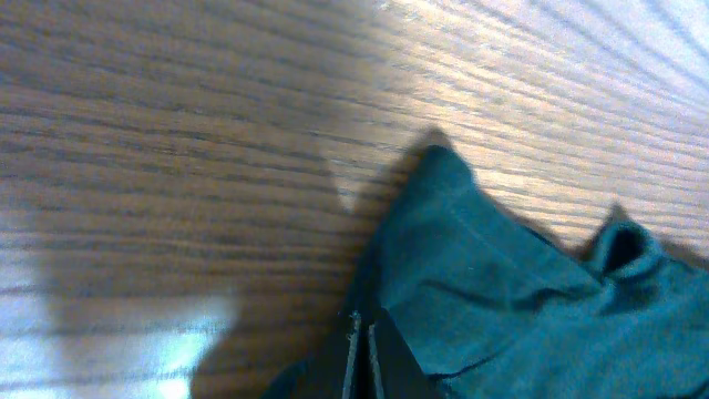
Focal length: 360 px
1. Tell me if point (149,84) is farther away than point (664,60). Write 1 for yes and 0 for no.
0
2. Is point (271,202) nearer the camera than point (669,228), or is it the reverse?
Point (271,202)
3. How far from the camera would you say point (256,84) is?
Approx. 10 cm
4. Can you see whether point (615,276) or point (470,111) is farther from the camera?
Point (615,276)
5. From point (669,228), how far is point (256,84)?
Approx. 24 cm
